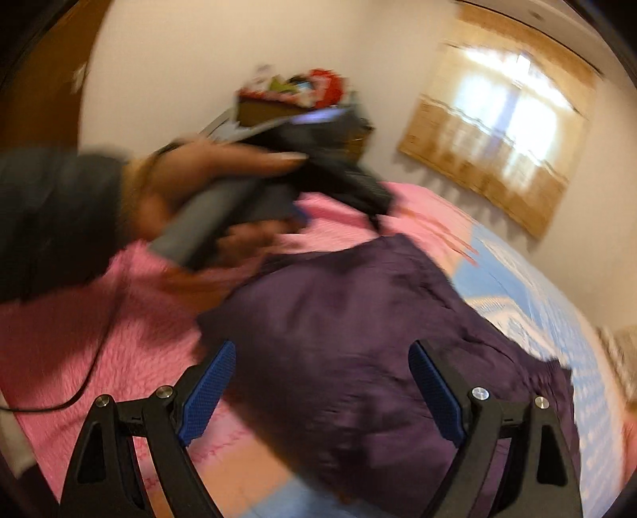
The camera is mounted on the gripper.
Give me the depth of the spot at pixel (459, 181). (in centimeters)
159.7 cm
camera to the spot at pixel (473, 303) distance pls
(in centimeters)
34.7 cm
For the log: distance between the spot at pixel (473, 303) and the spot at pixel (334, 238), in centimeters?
25.4 cm
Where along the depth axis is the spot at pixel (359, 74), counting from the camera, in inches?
69.3 in
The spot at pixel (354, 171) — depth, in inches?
6.4 in
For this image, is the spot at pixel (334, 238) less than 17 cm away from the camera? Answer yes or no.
no
